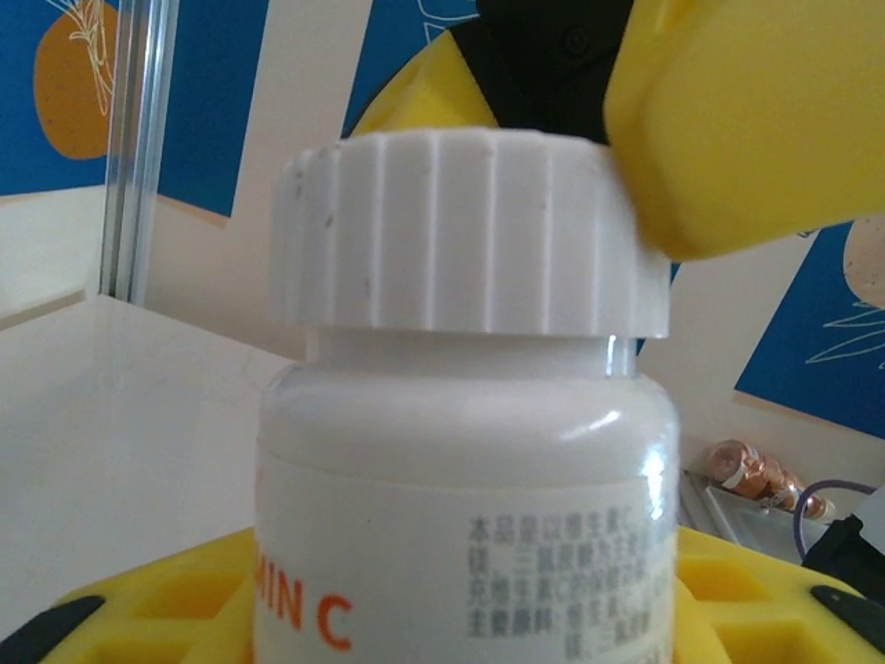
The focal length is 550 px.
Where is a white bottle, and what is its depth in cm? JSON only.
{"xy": [457, 526], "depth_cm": 4.7}
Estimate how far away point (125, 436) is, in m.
0.448
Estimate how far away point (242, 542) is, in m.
0.075
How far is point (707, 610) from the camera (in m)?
0.061
